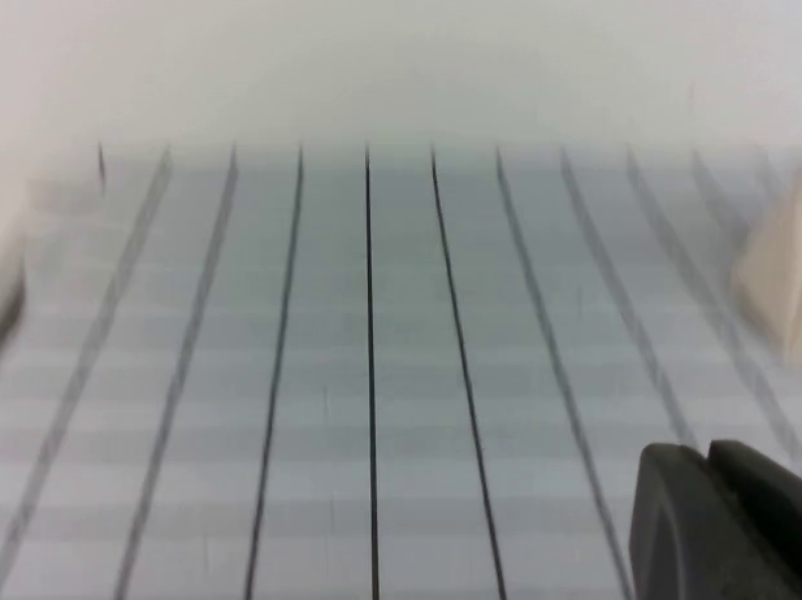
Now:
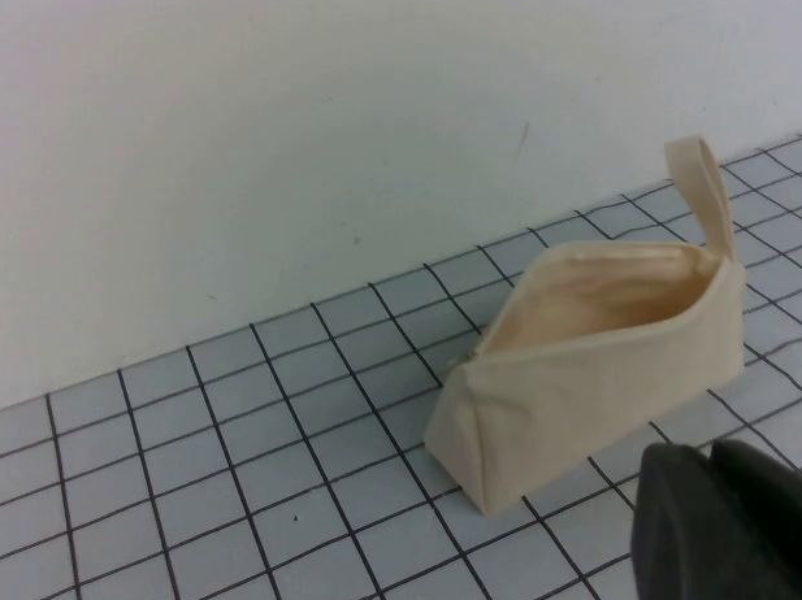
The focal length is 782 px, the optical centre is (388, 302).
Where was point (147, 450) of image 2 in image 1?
[447, 214]
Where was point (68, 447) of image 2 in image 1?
[379, 194]
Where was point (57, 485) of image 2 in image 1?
[365, 214]
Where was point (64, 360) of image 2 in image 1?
[393, 130]
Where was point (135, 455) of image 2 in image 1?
[437, 214]
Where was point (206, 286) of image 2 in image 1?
[537, 101]
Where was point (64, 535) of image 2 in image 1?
[365, 245]
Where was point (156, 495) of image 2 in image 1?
[450, 243]
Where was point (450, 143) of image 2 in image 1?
out of view
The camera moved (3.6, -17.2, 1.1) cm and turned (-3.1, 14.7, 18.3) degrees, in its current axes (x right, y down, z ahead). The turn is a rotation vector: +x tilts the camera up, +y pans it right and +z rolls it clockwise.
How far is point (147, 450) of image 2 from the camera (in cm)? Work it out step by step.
Match in image 1: (447, 214)
Lens distortion: small
Without the rotation = (447, 214) rotated by (3.1, -14.7, -18.3) degrees = (209, 187)
Parallax in y = 187 − 450 = -263 px
Pixels from centre = 187 − 302 = -115 px
Depth = (focal length × move down − pixels from centre × move ahead) / parallax = (782 × (-17.2) − (-115) × 1.1) / (-263) = (-13450.4 − (-126.5)) / (-263) = -13323.9 / (-263) = 50.7 cm
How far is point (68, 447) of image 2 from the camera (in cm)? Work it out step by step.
Match in image 1: (379, 194)
Lens distortion: small
Without the rotation = (379, 194) rotated by (3.1, -14.7, -18.3) degrees = (133, 187)
Parallax in y = 187 − 447 = -260 px
Pixels from centre = 187 − 302 = -115 px
Depth = (focal length × move down − pixels from centre × move ahead) / parallax = (782 × (-17.2) − (-115) × 1.1) / (-260) = (-13450.4 − (-126.5)) / (-260) = -13323.9 / (-260) = 51.2 cm
